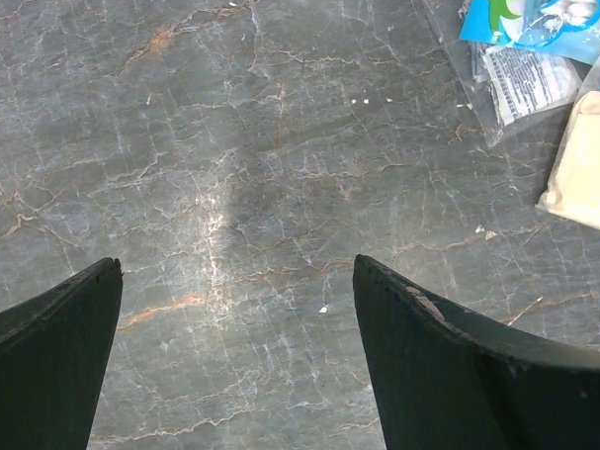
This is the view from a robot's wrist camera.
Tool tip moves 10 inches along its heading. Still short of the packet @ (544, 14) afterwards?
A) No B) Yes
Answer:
A
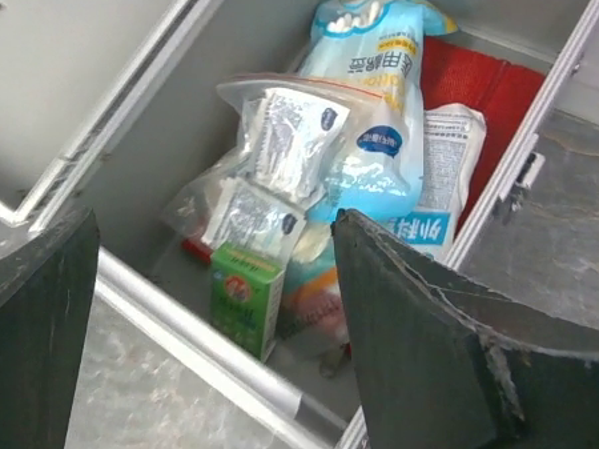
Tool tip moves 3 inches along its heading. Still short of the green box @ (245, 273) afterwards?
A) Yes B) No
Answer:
B
